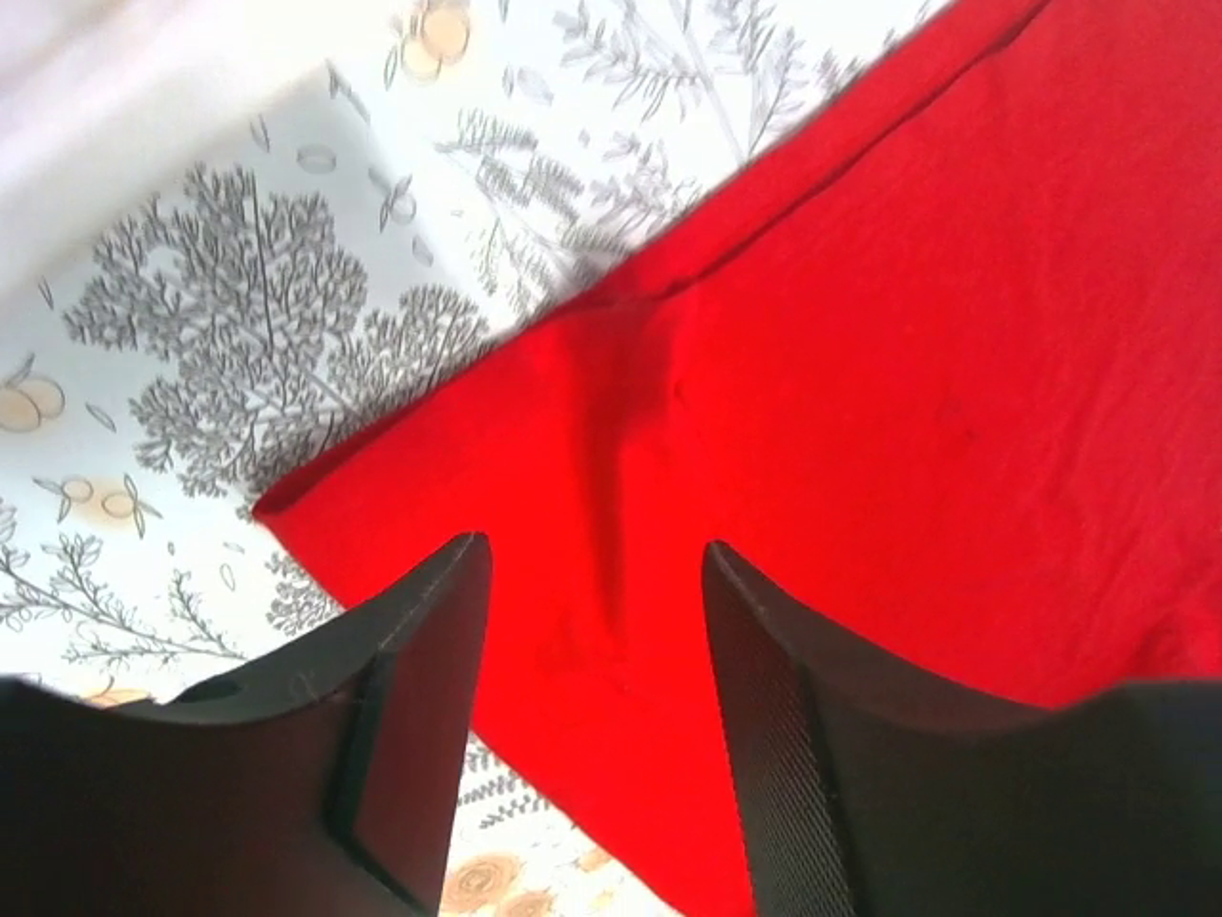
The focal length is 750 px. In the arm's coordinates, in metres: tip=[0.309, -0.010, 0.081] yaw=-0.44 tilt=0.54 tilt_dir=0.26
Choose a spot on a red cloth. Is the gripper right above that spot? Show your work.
Red cloth: at (913, 371)
Spot straight below the gripper: (494, 426)
Offset right in the image ~ 0.146 m
Offset up in the image ~ -0.009 m (measured parallel to the ground, though from here the point appears above the landing spot)
Image right, in the arm's axes = (cos(yaw), sin(yaw)) = (cos(-0.44), sin(-0.44)) = (0.905, -0.426)
Image up, in the arm's axes = (-sin(yaw), cos(yaw)) = (0.426, 0.905)
Move = offset right * image right + offset up * image up = 0.146 * (0.905, -0.426) + (-0.009) * (0.426, 0.905) = (0.128, -0.070) m
New position = tip + move = (0.309, -0.010) + (0.128, -0.070) = (0.437, -0.080) m
Distance to move = sqrt(0.128**2 + (-0.070)**2) = 0.146 m
Lined up (within 0.02 m)? 0.146 >= 0.02, so no
